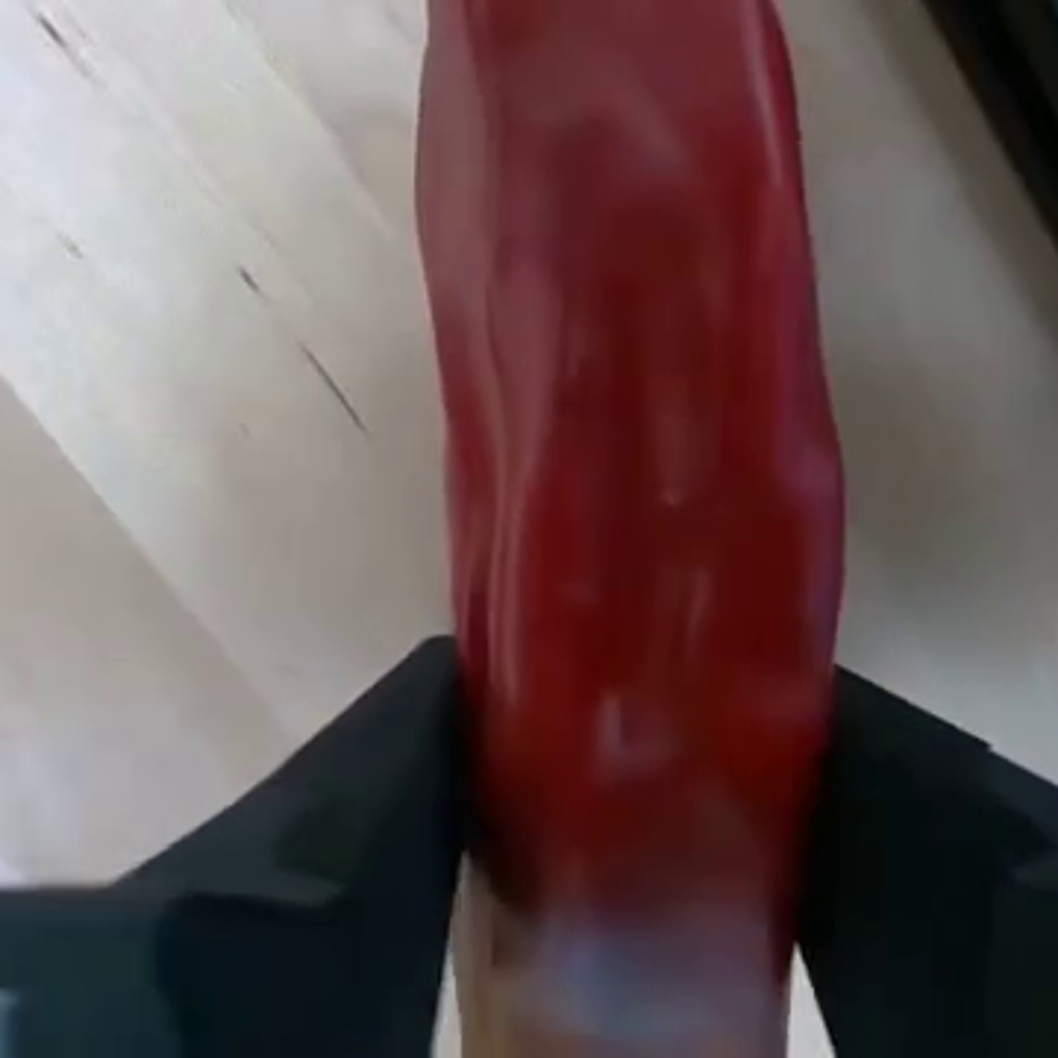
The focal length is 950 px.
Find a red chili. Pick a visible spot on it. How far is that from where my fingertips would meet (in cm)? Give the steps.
Where the fingertips would meet: pixel (602, 687), depth: about 10.9 cm
Red chili: pixel (633, 442), depth: about 7.3 cm
Ahead = object depth - fingertip depth = 7.3 - 10.9 = -3.6 cm
Right of the fingertips: about -0.1 cm
Down from the fingertips: about -2.5 cm
Straight-line distance = sqrt(ahead^2 + right^2 + down^2) = sqrt((-3.6)^2 + (-0.1)^2 + (-2.5)^2) = 4.4 cm
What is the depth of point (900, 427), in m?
0.088
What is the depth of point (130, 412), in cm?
9.5
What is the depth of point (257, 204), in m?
0.087
